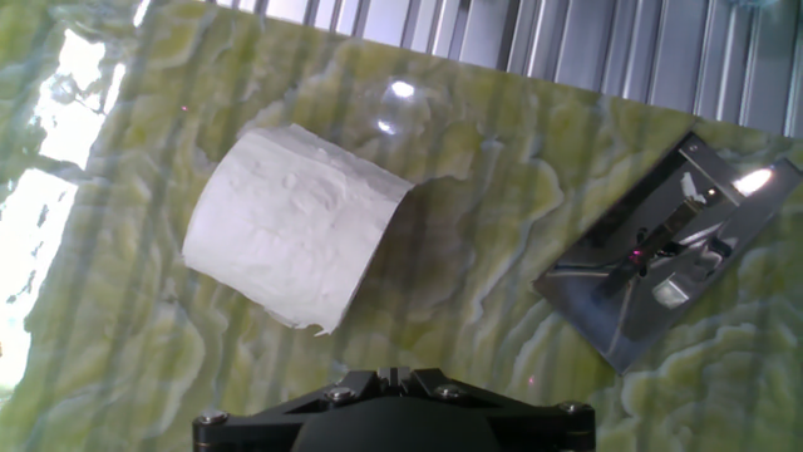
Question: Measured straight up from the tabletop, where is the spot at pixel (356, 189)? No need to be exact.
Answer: 86 mm.

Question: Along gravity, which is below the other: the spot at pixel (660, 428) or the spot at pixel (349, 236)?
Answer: The spot at pixel (660, 428).

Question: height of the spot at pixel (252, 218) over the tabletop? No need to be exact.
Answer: 99 mm.

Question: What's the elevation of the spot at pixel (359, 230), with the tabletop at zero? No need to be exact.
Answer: 96 mm.

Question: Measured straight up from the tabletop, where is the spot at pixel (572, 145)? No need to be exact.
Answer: 0 mm.

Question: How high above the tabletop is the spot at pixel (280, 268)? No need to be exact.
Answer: 94 mm.

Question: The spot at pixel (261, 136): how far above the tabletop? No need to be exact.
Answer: 78 mm.

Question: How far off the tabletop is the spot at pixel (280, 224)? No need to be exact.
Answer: 100 mm.

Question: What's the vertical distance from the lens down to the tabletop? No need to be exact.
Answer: 437 mm.

